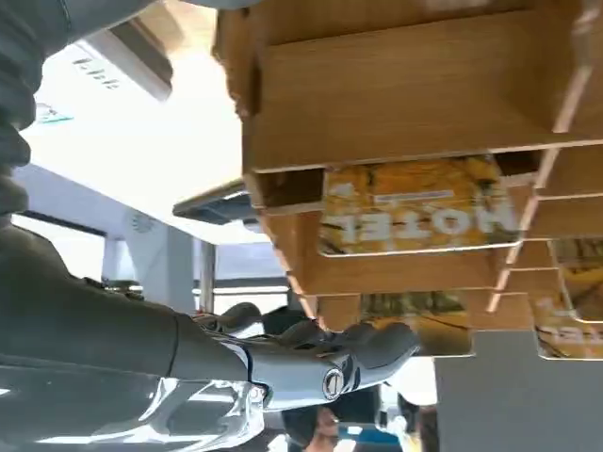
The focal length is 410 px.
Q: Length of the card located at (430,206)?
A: approximately 5.4 centimeters
